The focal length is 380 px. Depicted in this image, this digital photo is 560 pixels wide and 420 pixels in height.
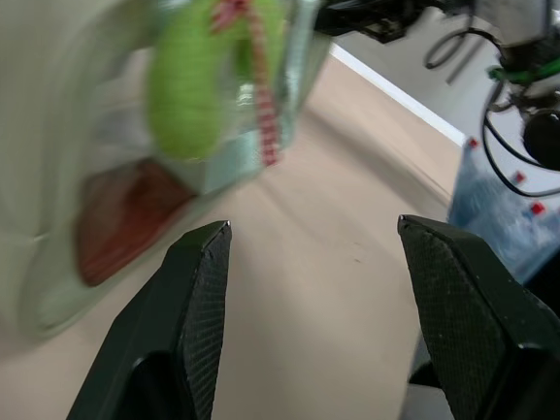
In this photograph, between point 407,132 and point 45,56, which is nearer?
point 45,56

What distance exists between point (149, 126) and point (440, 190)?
0.44m

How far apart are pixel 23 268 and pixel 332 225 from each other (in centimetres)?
23.4

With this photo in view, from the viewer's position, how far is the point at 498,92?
395 millimetres

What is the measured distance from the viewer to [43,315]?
0.523ft

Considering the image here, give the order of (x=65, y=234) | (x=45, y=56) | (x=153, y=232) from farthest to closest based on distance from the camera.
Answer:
(x=153, y=232) → (x=65, y=234) → (x=45, y=56)

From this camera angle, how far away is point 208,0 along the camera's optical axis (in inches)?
4.81

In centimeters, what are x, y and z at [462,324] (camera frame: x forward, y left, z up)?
(6.9, -3.3, -2.1)

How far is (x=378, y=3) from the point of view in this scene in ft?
0.91

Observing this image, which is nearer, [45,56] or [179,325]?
[179,325]

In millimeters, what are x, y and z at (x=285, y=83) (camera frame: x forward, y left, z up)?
(257, -4, 85)

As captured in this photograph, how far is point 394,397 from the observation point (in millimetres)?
222

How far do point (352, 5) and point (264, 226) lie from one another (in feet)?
0.56

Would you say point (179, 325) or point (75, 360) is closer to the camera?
point (179, 325)

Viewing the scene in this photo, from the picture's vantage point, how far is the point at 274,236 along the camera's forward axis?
0.28 m

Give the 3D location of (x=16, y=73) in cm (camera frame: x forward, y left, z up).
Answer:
(10.1, 6.9, 3.6)

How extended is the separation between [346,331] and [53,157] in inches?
7.65

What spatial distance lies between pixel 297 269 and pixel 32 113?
0.628 feet

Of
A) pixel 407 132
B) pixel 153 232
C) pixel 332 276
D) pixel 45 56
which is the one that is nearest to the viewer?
pixel 45 56

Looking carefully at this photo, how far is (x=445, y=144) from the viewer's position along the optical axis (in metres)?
0.64

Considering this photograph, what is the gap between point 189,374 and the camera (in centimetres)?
6.2

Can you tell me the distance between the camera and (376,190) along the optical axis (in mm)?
403

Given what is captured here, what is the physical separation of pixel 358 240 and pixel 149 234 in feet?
0.60
